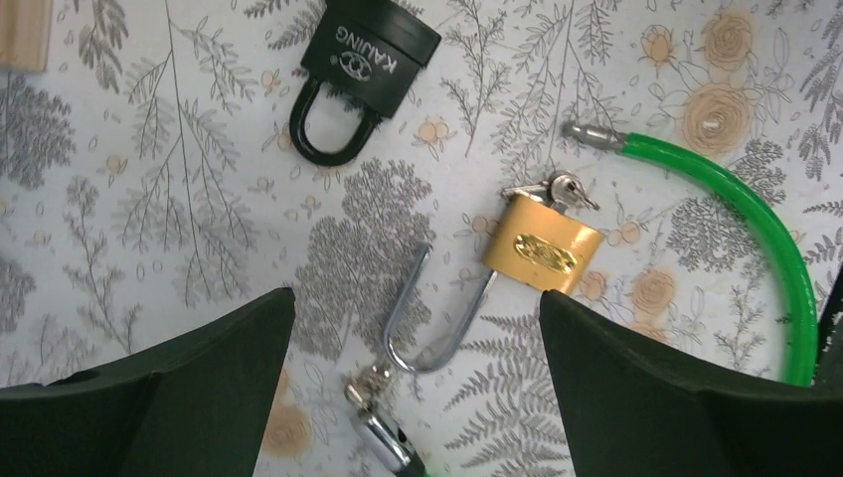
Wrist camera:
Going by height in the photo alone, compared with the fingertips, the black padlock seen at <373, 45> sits higher.
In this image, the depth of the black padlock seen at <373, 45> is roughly 202 mm.
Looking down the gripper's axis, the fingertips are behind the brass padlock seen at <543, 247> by 70 mm.
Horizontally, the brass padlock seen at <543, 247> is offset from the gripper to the right.
